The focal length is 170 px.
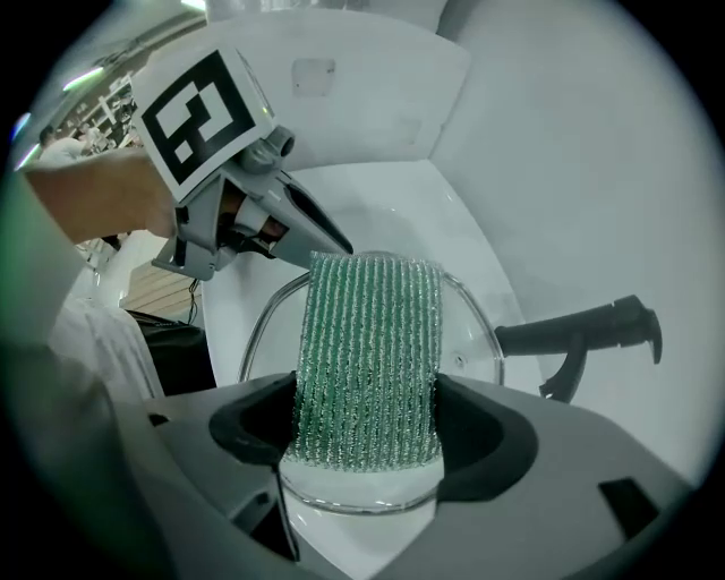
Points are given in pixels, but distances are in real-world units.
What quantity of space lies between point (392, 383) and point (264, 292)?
166 millimetres

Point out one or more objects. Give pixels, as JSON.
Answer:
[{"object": "green mesh scouring cloth", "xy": [369, 335]}]

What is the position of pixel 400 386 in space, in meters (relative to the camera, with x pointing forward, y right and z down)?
(0.071, 0.016, 0.044)

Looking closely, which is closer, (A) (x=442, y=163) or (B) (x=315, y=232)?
(B) (x=315, y=232)

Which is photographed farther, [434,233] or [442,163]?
[442,163]

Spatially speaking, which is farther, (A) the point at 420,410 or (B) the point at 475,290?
(B) the point at 475,290

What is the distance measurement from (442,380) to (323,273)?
0.263 ft

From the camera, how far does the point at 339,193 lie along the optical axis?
239 millimetres

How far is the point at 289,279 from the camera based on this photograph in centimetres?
18.5

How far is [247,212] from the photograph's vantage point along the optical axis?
0.292 feet

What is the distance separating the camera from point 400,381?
0.072m

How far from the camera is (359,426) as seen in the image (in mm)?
64

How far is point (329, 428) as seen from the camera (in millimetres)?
63

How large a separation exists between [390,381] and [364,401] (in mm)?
15

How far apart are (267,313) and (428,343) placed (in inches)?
5.88

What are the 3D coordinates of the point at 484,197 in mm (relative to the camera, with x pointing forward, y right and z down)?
(250, 214, -168)

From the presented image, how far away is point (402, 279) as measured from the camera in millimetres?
91

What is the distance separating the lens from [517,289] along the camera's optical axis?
237 mm
